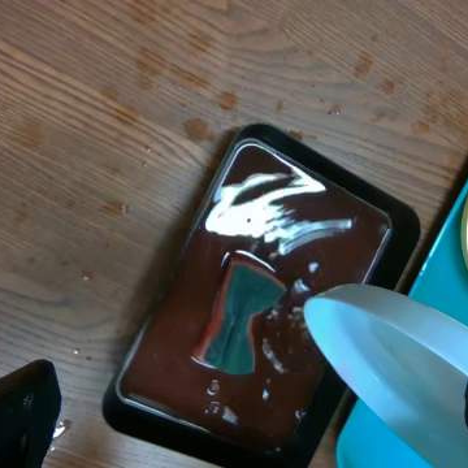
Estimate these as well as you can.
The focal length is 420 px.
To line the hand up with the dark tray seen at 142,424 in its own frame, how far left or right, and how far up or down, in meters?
It's 0.10 meters to the left and 0.23 meters down.
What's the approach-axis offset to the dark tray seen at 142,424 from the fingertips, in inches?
7 inches or so.
